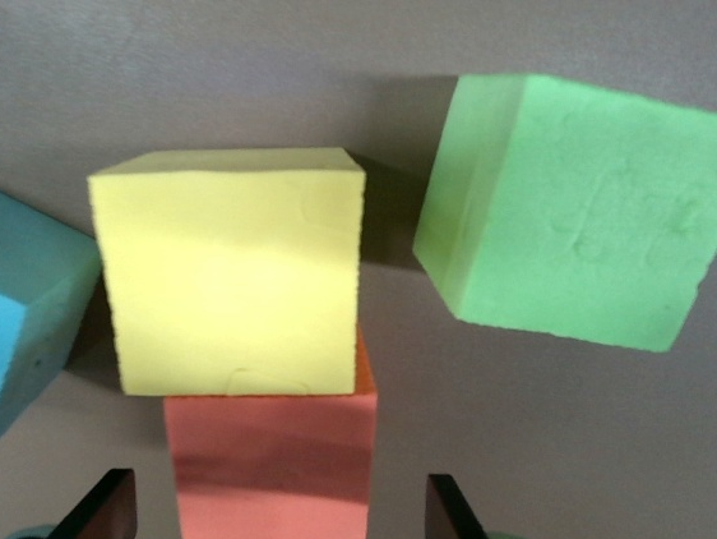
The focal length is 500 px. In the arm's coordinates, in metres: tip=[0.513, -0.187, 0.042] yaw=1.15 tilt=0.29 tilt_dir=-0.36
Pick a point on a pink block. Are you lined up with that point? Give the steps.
Pink block: pixel (273, 469)
Going straight down, the gripper lands at: (281, 499)
Error right in the image ~ -0.001 m
Error up in the image ~ 0.022 m
Image right, in the arm's axes = (cos(yaw), sin(yaw)) = (cos(1.15), sin(1.15)) = (0.408, 0.913)
Image up, in the arm's axes = (-sin(yaw), cos(yaw)) = (-0.913, 0.408)
Move = error right * image right + error up * image up = -0.001 * (0.408, 0.913) + 0.022 * (-0.913, 0.408) = (-0.020, 0.008) m
New position = tip + move = (0.513, -0.187) + (-0.020, 0.008) = (0.493, -0.179) m
Distance to move = sqrt((-0.020)**2 + 0.008**2) = 0.022 m
Lined up (within 0.02 m)? 0.022 >= 0.02, so no
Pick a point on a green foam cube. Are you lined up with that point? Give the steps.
Green foam cube: pixel (568, 220)
Going straight down, the gripper lands at: (281, 499)
Error right in the image ~ 0.074 m
Error up in the image ~ 0.094 m
Image right, in the arm's axes = (cos(yaw), sin(yaw)) = (cos(1.15), sin(1.15)) = (0.408, 0.913)
Image up, in the arm's axes = (-sin(yaw), cos(yaw)) = (-0.913, 0.408)
Move = error right * image right + error up * image up = 0.074 * (0.408, 0.913) + 0.094 * (-0.913, 0.408) = (-0.056, 0.106) m
New position = tip + move = (0.513, -0.187) + (-0.056, 0.106) = (0.457, -0.081) m
Distance to move = sqrt((-0.056)**2 + 0.106**2) = 0.120 m
Lined up (within 0.02 m)? 0.120 >= 0.02, so no
